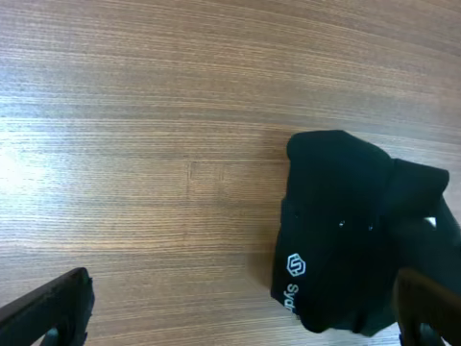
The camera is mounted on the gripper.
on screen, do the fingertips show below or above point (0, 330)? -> above
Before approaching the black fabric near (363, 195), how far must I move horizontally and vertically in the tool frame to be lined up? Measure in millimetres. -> 133 mm to the right, 105 mm down
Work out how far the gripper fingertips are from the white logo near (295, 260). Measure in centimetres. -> 26.7 cm
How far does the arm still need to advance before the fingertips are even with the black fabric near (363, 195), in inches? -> 9.2 in
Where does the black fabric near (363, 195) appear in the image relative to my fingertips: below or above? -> above
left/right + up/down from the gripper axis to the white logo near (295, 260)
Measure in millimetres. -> 56 mm to the right, 169 mm down
